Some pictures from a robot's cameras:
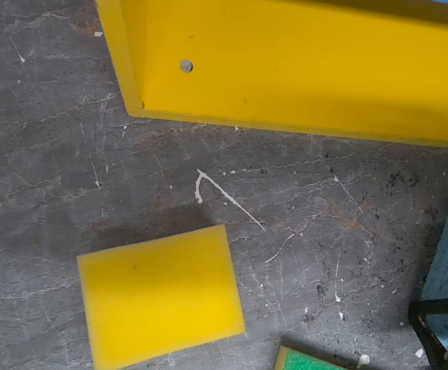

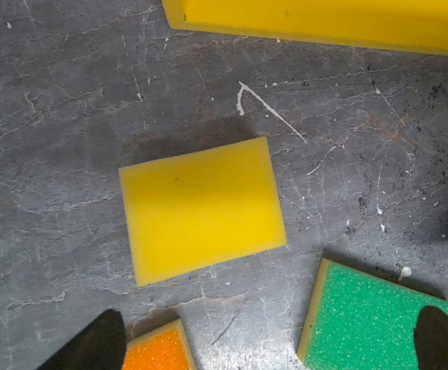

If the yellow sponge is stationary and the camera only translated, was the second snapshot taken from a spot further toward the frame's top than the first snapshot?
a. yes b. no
b
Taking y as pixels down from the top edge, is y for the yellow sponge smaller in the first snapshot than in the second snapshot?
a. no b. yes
a
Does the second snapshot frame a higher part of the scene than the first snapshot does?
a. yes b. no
b
